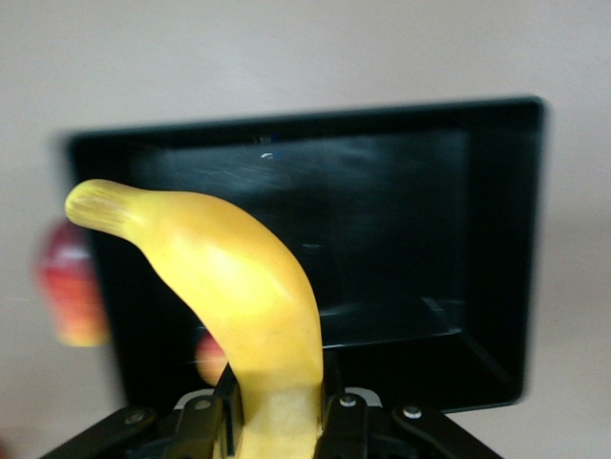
How far does the single curved yellow banana @ (240, 316) lie from the point of view of this shot? (Unit: centimeters) 12.7 cm
how far is the spot at pixel (592, 325) from the elongated red-yellow mango @ (72, 288) in real life
(Unit: centimeters) 51.7 cm
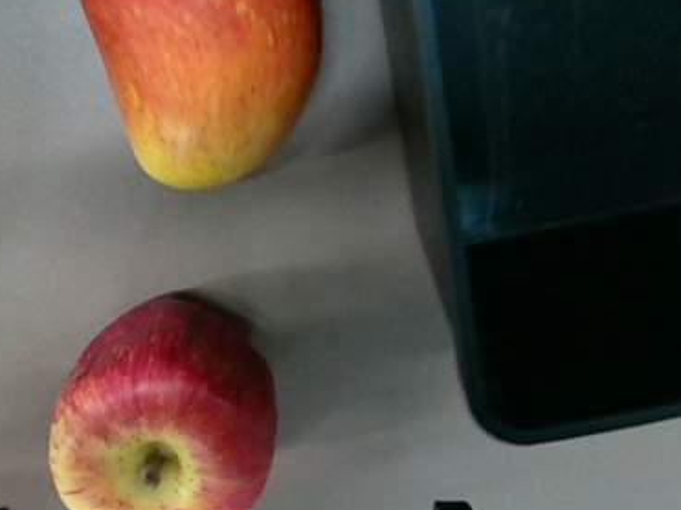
How far does the box @ (634, 77) lie from the point of view of this shot? (Unit: centimeters) 23.1 cm
how far is the box @ (634, 77) from the spot at pixel (614, 155) in real life
(Unit: centimeters) 2.5 cm
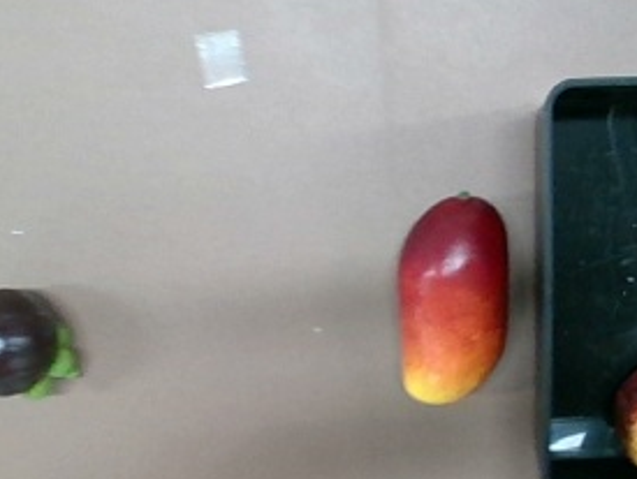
How far does the mango @ (452, 297) lie from the point of view of this shot? (Unit: centimeters) 48.3 cm
how far is the mango @ (452, 297) from the spot at pixel (107, 144) in real life
(Unit: centimeters) 22.4 cm
